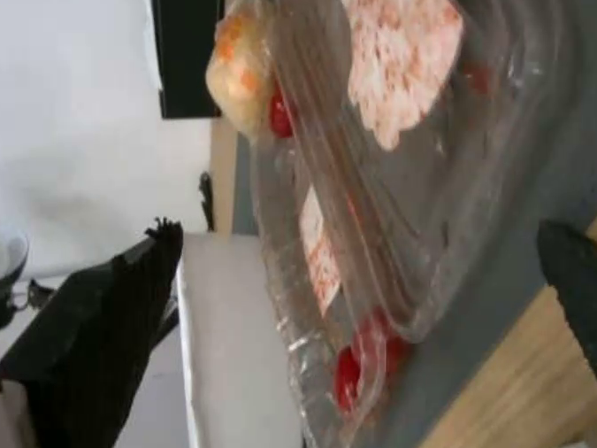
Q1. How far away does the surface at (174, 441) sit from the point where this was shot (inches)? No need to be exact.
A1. 47 inches.

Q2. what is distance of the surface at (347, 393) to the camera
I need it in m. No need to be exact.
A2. 0.21 metres.

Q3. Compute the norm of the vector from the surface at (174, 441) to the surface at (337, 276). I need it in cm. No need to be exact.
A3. 109 centimetres.

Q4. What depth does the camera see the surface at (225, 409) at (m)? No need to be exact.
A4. 0.33 metres.

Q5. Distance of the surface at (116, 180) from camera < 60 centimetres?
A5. No.

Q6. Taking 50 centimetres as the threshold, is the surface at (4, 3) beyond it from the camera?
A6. Yes.

